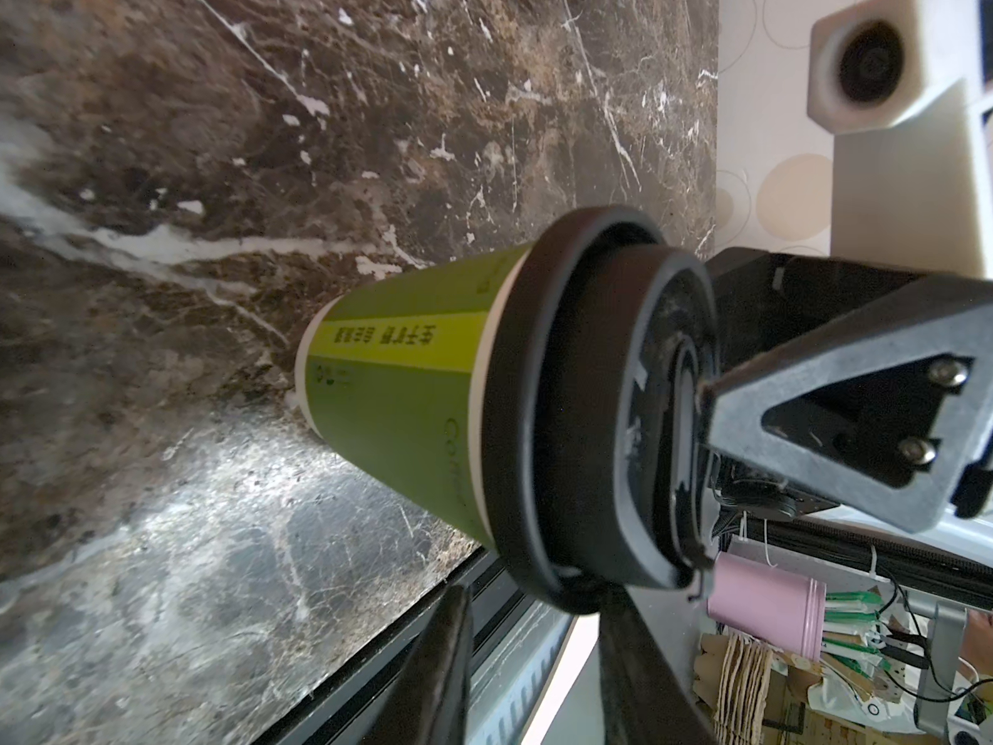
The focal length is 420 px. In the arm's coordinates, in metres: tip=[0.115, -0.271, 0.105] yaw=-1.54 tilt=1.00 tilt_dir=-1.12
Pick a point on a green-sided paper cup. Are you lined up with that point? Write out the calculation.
Green-sided paper cup: pixel (403, 397)
Spot straight below the gripper: (308, 501)
Offset right in the picture ≈ -0.013 m (measured parallel to the ground, though from here the point appears right of the landing spot)
Offset up in the picture ≈ 0.044 m
Picture right, in the arm's axes = (cos(yaw), sin(yaw)) = (cos(-1.54), sin(-1.54)) = (0.031, -1.000)
Picture up, in the arm's axes = (-sin(yaw), cos(yaw)) = (1.000, 0.031)
Move = offset right * picture right + offset up * picture up = -0.013 * (0.031, -1.000) + 0.044 * (1.000, 0.031) = (0.044, 0.014) m
Target = tip + move = (0.115, -0.271) + (0.044, 0.014) = (0.159, -0.257) m
Distance to move = sqrt(0.044^2 + 0.014^2) = 0.046 m
Lined up (within 0.02 m)? 0.046 >= 0.02, so no
